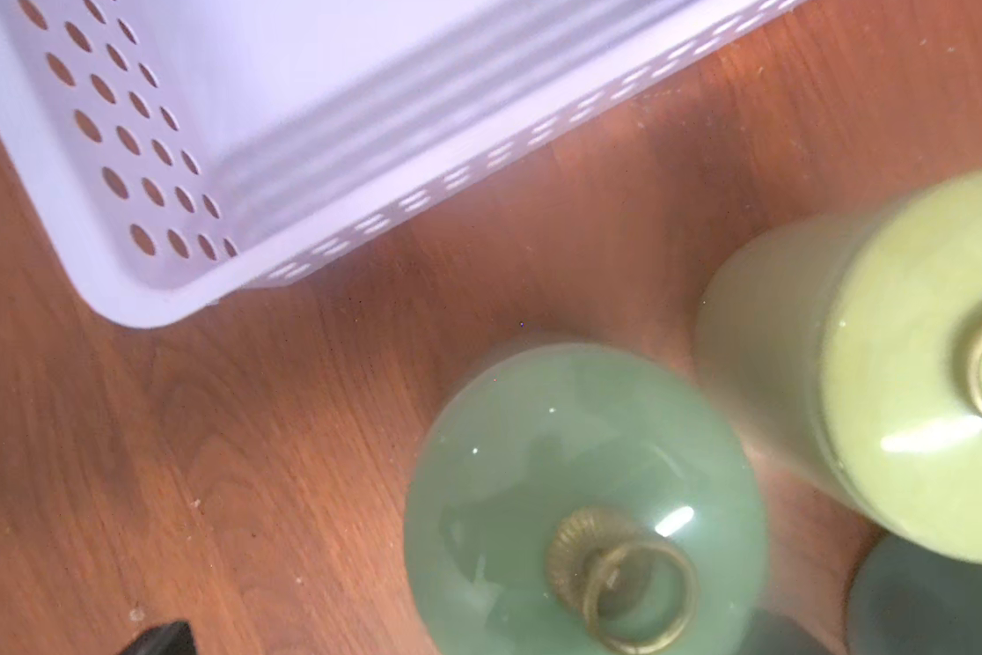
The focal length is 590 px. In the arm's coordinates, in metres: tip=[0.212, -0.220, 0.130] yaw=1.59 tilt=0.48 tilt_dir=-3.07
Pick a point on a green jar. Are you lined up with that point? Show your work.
Green jar: at (583, 507)
Spot straight below the gripper: (478, 567)
Offset right in the image ≈ 0.021 m
Offset up in the image ≈ 0.012 m
Image right, in the arm's axes = (cos(yaw), sin(yaw)) = (cos(1.59), sin(1.59)) = (-0.019, 1.000)
Image up, in the arm's axes = (-sin(yaw), cos(yaw)) = (-1.000, -0.019)
Move = offset right × image right + offset up × image up = 0.021 × (-0.019, 1.000) + 0.012 × (-1.000, -0.019) = (-0.012, 0.021) m
Target = tip + move = (0.212, -0.220) + (-0.012, 0.021) = (0.200, -0.199) m
Length of the move = √((-0.012)² + 0.021²) = 0.024 m
Lined up (within 0.02 m)? 0.024 ≥ 0.02, so no
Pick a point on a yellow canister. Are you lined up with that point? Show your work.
Yellow canister: at (953, 349)
Spot straight below the gripper: (478, 567)
Offset right in the image ≈ 0.094 m
Offset up in the image ≈ 0.041 m
Image right, in the arm's axes = (cos(yaw), sin(yaw)) = (cos(1.59), sin(1.59)) = (-0.019, 1.000)
Image up, in the arm's axes = (-sin(yaw), cos(yaw)) = (-1.000, -0.019)
Move = offset right × image right + offset up × image up = 0.094 × (-0.019, 1.000) + 0.041 × (-1.000, -0.019) = (-0.043, 0.093) m
Target = tip + move = (0.212, -0.220) + (-0.043, 0.093) = (0.169, -0.127) m
Length of the move = √((-0.043)² + 0.093²) = 0.102 m
Lined up (within 0.02 m)? 0.102 ≥ 0.02, so no
